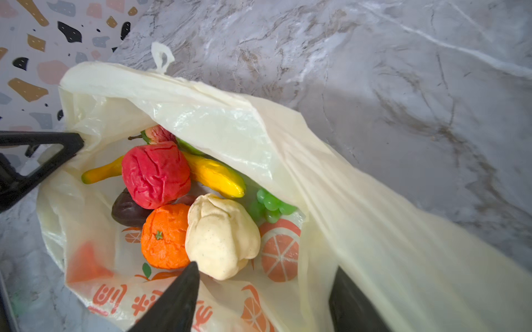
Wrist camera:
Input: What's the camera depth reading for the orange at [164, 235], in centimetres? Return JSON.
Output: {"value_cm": 19.7}
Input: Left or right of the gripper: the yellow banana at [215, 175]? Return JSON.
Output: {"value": "left"}
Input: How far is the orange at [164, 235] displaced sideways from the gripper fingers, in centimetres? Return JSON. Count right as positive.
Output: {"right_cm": -10.5}
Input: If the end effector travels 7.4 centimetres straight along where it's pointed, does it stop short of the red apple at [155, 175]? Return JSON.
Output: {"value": true}
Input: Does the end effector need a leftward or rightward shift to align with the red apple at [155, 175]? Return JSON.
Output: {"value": "left"}
